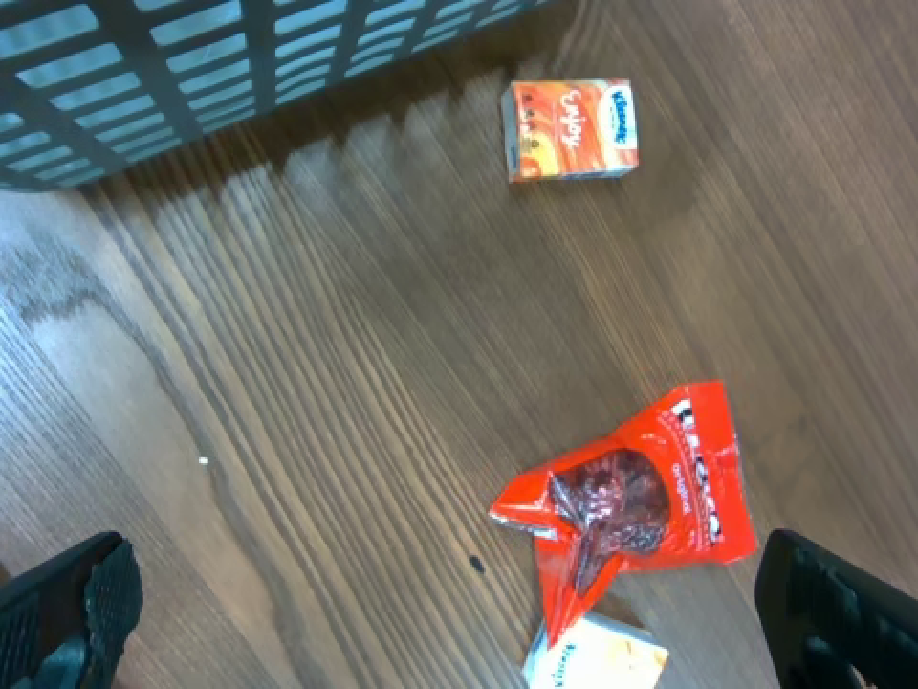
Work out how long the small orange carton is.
3 inches

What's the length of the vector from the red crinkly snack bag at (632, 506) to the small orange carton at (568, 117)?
9 inches

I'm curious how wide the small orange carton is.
2 inches

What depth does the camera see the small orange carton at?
14 inches

